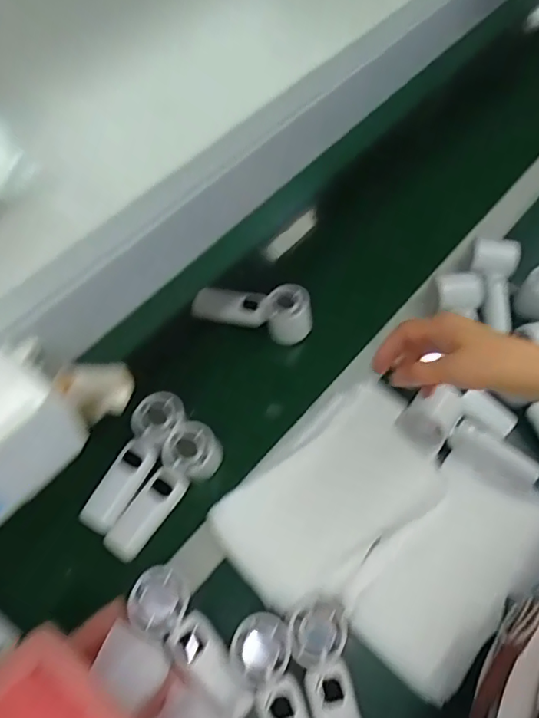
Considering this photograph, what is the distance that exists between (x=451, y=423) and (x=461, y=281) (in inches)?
8.04

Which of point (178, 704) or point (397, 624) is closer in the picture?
point (178, 704)

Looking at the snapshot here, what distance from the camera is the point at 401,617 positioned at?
0.55 m

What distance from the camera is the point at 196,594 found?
21.63 inches

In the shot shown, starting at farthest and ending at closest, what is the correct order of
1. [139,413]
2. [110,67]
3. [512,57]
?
[512,57], [139,413], [110,67]

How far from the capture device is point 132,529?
57.5 centimetres

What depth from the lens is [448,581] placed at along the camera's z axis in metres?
0.56

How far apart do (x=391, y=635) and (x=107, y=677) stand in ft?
0.89

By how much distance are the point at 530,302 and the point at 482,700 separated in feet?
1.61

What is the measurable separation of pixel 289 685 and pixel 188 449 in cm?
24.8

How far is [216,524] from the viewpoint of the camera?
0.58 m

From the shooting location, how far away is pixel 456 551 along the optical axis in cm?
57.9

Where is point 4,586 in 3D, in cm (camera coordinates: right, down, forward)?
(-27.1, 23.3, 54.9)

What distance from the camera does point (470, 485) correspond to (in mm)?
608

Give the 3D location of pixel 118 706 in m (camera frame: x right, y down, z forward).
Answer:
(-0.123, 0.283, 0.438)

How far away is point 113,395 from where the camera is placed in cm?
24.6

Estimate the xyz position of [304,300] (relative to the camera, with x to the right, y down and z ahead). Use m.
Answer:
(0.045, -0.076, 0.693)

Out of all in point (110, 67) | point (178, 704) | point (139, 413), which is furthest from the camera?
point (139, 413)

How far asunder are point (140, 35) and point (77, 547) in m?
0.52

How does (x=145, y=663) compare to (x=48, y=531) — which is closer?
(x=145, y=663)

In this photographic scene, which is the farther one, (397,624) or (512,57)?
(512,57)

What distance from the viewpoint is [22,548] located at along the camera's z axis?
561 mm

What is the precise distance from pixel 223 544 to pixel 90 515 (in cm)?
14.9
